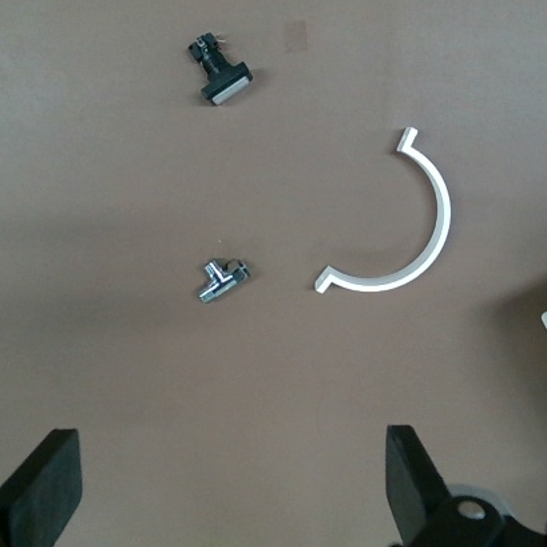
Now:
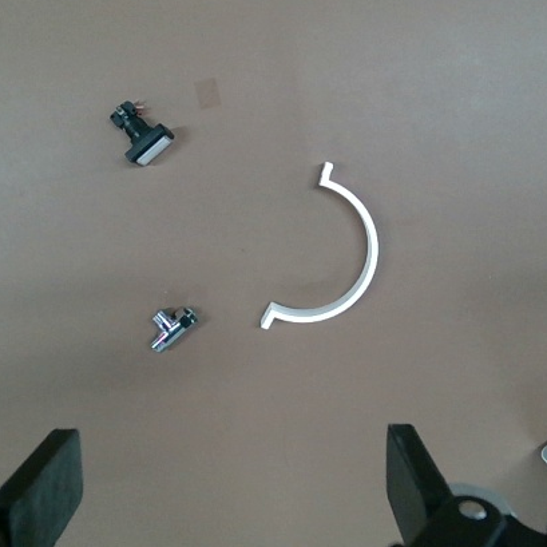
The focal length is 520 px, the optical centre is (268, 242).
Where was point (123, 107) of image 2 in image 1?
[204, 39]
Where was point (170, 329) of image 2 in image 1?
[221, 281]
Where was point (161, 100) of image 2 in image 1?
[244, 37]
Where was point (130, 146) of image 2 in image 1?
[206, 82]
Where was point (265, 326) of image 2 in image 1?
[320, 290]
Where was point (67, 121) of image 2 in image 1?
[141, 46]
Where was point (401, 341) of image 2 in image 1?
[454, 323]
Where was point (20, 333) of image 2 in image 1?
[63, 265]
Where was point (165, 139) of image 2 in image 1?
[244, 80]
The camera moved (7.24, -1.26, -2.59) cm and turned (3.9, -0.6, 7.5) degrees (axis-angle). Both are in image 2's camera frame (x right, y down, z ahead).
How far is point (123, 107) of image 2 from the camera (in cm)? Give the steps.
Match in image 1: (204, 39)
Lens distortion: small
Without the rotation = (204, 39) rotated by (-3.9, 0.6, -7.5) degrees = (188, 88)
Shift in x = 188 − 123 = 65 px
Pixels from centre = 188 − 268 = -80 px
Depth = (focal length × move right − pixels from centre × move ahead) / shift = (520 × 7.24 − (-80) × (-2.59)) / 65 = (3764.8 − 207.2) / 65 = 3557.6 / 65 = 54.7 cm
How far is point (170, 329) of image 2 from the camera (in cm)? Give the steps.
Match in image 1: (221, 281)
Lens distortion: small
Without the rotation = (221, 281) rotated by (-3.9, 0.6, -7.5) degrees = (234, 322)
Shift in x = 234 − 170 = 64 px
Pixels from centre = 234 − 268 = -34 px
Depth = (focal length × move right − pixels from centre × move ahead) / shift = (520 × 7.24 − (-34) × (-2.59)) / 64 = (3764.8 − 88.06) / 64 = 3676.74 / 64 = 57.4 cm
